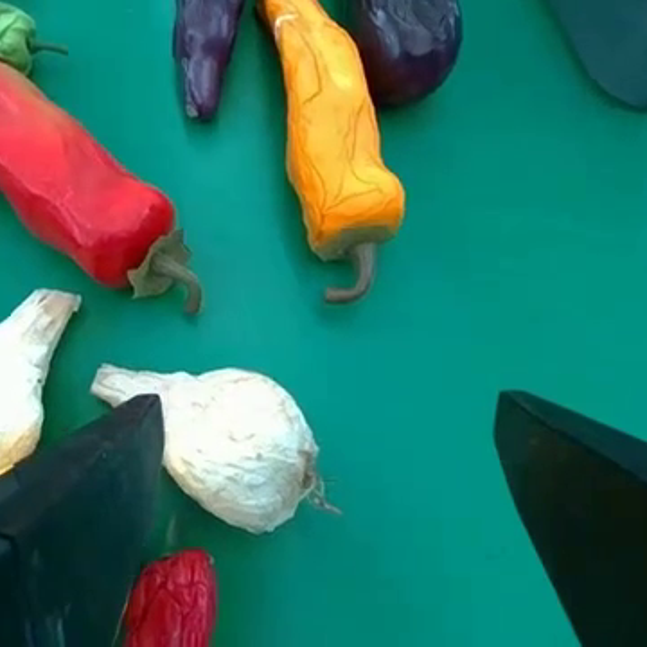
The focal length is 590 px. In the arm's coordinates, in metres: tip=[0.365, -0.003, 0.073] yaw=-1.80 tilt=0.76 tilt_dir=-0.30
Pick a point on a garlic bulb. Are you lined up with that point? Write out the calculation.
Garlic bulb: at (225, 441)
Going straight down, the gripper lands at: (297, 468)
Offset right in the image ≈ -0.019 m
Offset up in the image ≈ 0.007 m
Image right, in the arm's axes = (cos(yaw), sin(yaw)) = (cos(-1.80), sin(-1.80)) = (-0.227, -0.974)
Image up, in the arm's axes = (-sin(yaw), cos(yaw)) = (0.974, -0.227)
Move = offset right × image right + offset up × image up = -0.019 × (-0.227, -0.974) + 0.007 × (0.974, -0.227) = (0.011, 0.017) m
Target = tip + move = (0.365, -0.003) + (0.011, 0.017) = (0.376, 0.014) m
Distance to move = √(0.011² + 0.017²) = 0.02025 m
Lined up (within 0.02 m)? 0.02025 ≥ 0.02, so no
